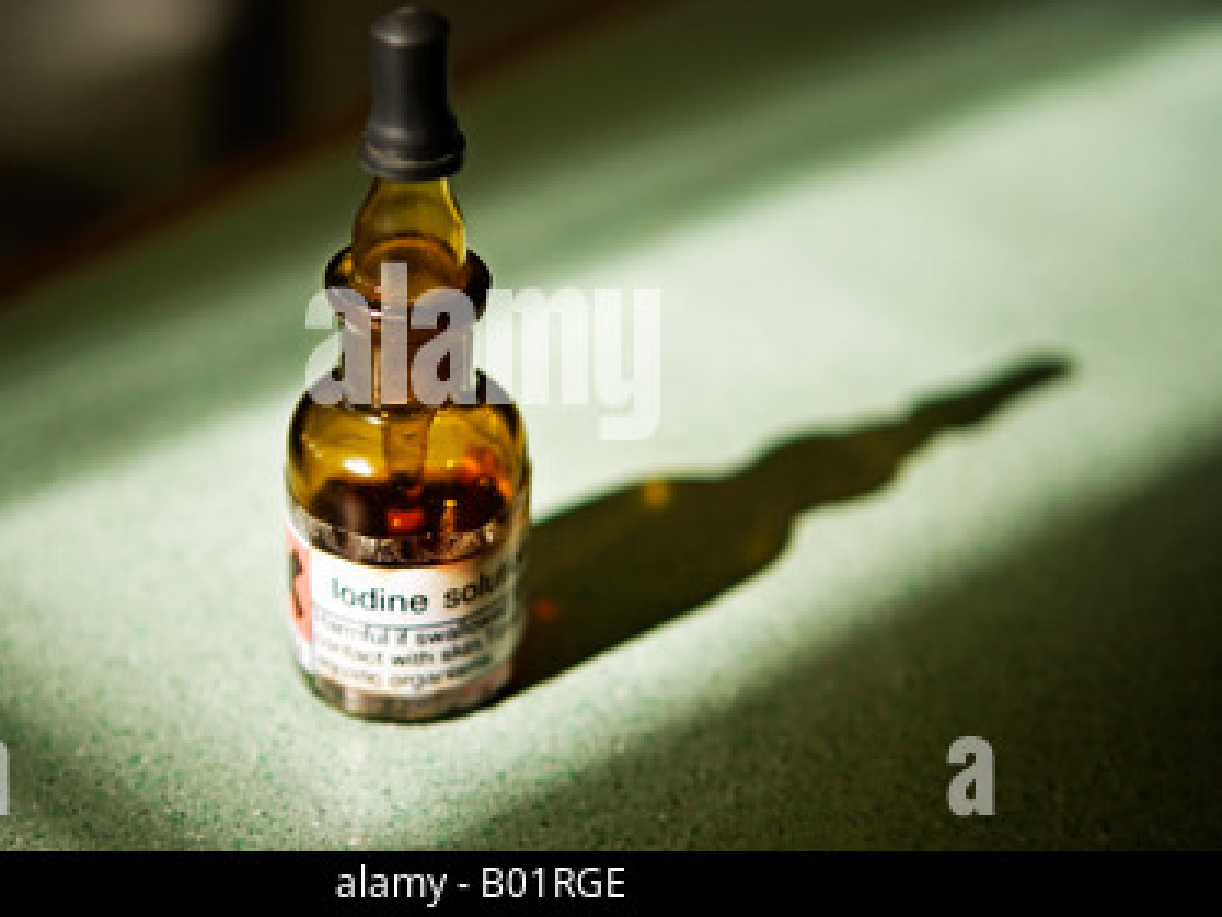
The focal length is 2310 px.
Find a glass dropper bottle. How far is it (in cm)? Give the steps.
Location: (405, 428)
Edges: (405, 718), (412, 8)
Span in the image = sqrt((412 - 405)^2 + (718 - 8)^2) = 710 px
Actual span: about 12.2 cm
Depth = focal length * actual span / span in the image = 2310 * 12.2 / 710 = 39.7 cm
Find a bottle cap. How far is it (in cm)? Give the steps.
Location: (408, 100)
Edges: (408, 4), (412, 179)
Span in the image = sqrt((412 - 408)^2 + (179 - 4)^2) = 175 px
Actual span: about 2.7 cm
Depth = focal length * actual span / span in the image = 2310 * 2.7 / 175 = 35.6 cm
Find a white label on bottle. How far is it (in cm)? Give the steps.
Location: (405, 619)
Edges: (290, 619), (520, 619)
Span in the image = 520 - 290 = 230 px
Actual span: about 4.0 cm
Depth = focal length * actual span / span in the image = 2310 * 4.0 / 230 = 40.2 cm
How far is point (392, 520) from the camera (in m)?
0.40
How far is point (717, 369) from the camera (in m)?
0.52
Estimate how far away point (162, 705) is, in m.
0.42
